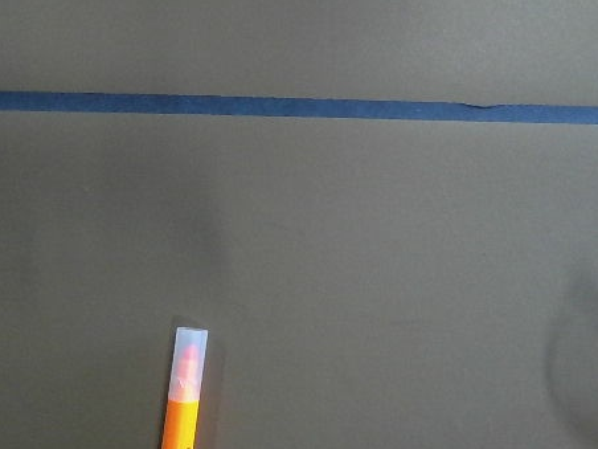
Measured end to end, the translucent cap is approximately 0.037 metres.
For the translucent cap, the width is 0.016 metres.
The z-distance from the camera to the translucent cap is 0.312 metres.
